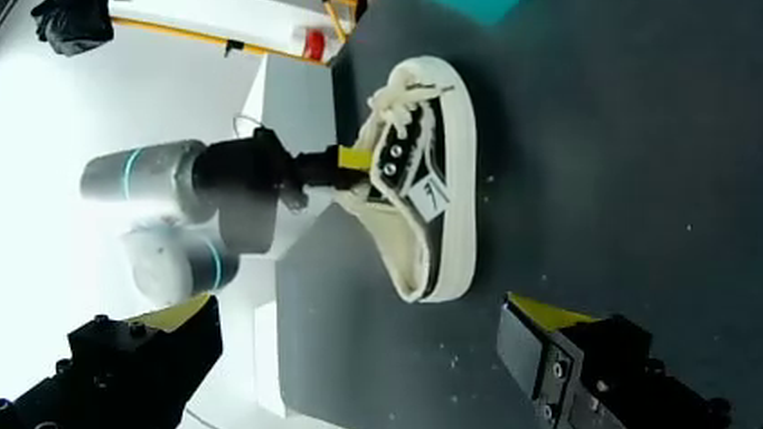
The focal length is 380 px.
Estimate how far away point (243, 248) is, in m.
0.357
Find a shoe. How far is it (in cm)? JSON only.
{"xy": [414, 205], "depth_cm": 32.7}
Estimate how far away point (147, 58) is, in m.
1.853
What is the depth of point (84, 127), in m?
1.564
